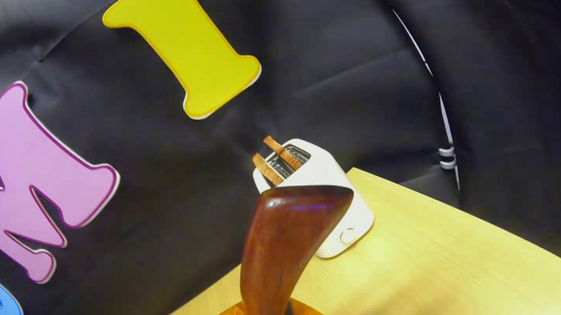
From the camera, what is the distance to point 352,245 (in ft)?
1.279

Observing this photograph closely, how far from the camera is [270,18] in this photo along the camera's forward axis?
1.319 feet

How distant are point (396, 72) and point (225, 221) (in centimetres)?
51.5

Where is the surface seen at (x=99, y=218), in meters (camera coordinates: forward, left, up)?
(0.355, 0.329, -0.114)

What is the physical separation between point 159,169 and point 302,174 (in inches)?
9.72

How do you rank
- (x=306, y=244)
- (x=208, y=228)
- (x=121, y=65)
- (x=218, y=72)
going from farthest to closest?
(x=208, y=228)
(x=218, y=72)
(x=121, y=65)
(x=306, y=244)

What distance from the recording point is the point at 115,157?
35.5 centimetres

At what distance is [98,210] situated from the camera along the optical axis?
0.351 meters

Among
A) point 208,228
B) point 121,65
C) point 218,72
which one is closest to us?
point 121,65

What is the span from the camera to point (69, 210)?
317mm

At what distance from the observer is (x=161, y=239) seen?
0.433 meters

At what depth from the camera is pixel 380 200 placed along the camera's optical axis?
0.439m

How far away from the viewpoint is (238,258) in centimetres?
54.2

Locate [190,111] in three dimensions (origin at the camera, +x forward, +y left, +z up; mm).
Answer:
(407, 152, 94)

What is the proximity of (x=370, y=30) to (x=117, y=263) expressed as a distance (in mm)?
748

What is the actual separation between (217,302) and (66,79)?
59.5 cm

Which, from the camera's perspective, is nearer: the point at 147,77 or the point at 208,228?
the point at 147,77

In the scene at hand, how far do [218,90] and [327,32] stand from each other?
0.248 m

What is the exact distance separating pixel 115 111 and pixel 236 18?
27.6cm

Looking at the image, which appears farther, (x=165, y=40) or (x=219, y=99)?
(x=219, y=99)

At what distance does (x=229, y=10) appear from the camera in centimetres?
37.0

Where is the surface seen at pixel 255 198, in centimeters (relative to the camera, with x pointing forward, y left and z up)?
(52.1, 5.3, -9.8)

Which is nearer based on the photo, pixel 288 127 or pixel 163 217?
pixel 163 217
